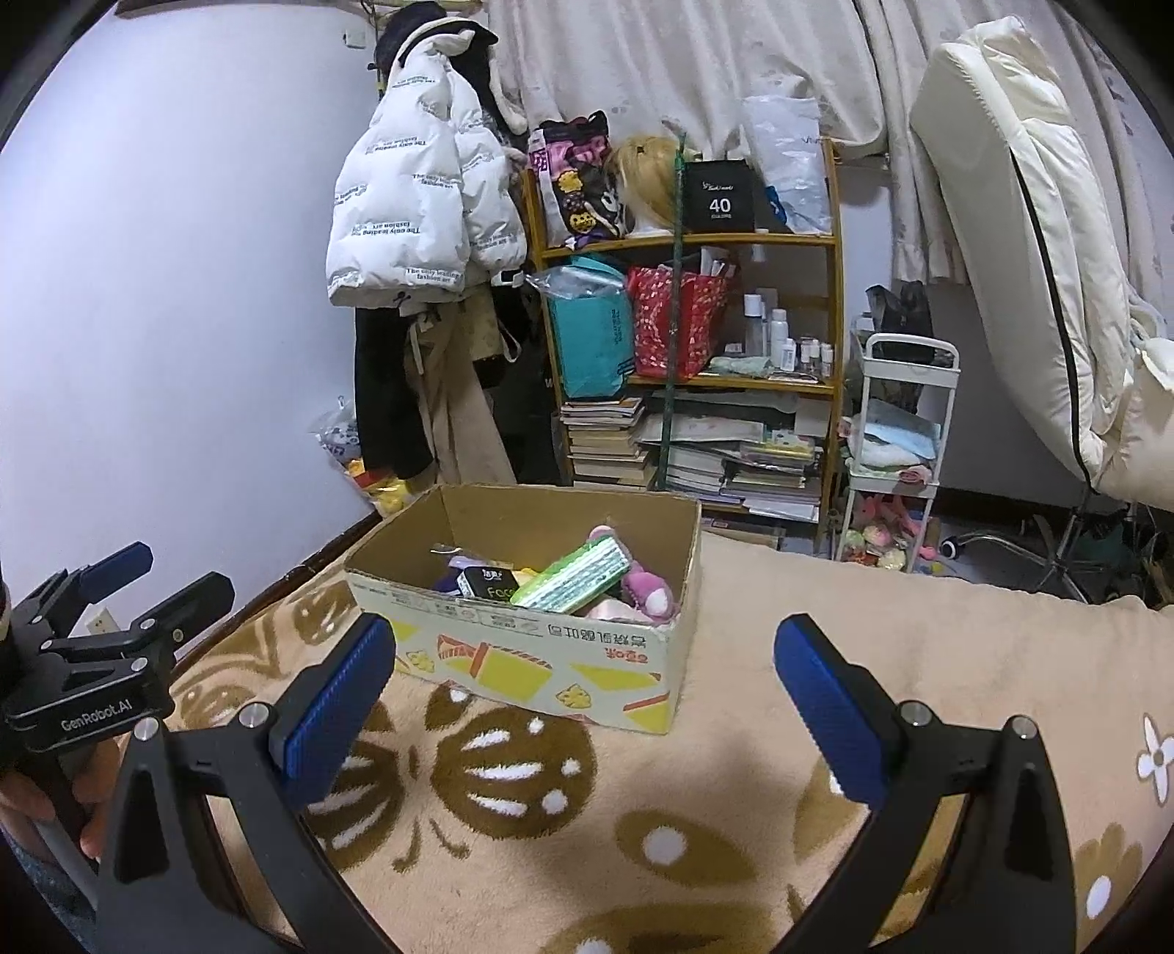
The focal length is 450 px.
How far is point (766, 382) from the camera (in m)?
0.91
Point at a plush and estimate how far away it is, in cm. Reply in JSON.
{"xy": [650, 591], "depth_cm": 31.5}
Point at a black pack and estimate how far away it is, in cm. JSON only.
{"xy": [489, 584], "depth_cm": 32.4}
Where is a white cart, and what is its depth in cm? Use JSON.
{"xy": [896, 441], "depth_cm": 73.3}
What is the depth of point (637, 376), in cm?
103.1
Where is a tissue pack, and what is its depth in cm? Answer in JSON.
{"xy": [577, 577], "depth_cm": 26.4}
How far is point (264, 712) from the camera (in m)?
0.06
